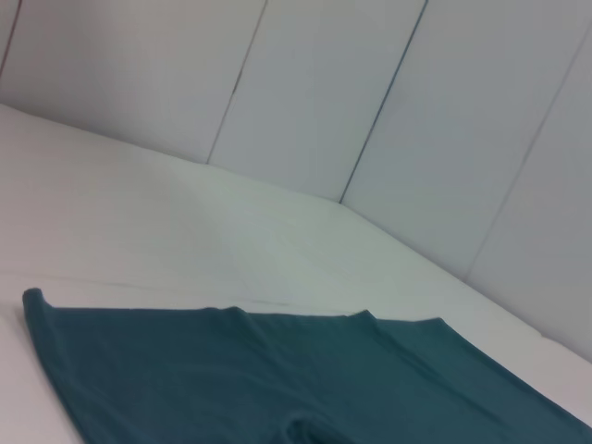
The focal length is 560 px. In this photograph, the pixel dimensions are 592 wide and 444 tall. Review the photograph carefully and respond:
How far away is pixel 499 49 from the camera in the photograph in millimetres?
1148

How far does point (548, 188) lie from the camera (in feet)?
3.379

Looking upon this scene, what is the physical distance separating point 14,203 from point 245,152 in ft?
2.240

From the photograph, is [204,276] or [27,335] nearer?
[27,335]

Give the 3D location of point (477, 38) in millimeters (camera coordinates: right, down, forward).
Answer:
(392, -393, 1189)

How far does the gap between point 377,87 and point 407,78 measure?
70mm

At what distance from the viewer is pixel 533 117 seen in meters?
1.075

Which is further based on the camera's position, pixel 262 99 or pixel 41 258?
pixel 262 99

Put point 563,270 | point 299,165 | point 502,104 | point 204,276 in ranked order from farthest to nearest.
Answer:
point 299,165 → point 502,104 → point 563,270 → point 204,276

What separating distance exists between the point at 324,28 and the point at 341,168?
33.5cm

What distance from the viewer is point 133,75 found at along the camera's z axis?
1.019 meters

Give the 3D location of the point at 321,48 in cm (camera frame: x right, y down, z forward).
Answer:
(6.7, -37.9, 120.9)

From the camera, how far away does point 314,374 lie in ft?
1.495

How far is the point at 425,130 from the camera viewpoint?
4.121ft

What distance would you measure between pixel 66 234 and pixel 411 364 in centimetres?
35.6

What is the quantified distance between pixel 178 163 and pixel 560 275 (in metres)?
0.710

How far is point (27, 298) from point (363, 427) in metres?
0.255

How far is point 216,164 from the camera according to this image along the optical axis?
1.175 metres

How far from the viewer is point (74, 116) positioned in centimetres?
99.2

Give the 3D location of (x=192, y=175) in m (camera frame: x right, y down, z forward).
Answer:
(-0.175, -0.091, 1.015)

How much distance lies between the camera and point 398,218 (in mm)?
1274

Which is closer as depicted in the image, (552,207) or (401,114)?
(552,207)

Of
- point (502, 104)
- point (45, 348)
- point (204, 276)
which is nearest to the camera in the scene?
point (45, 348)
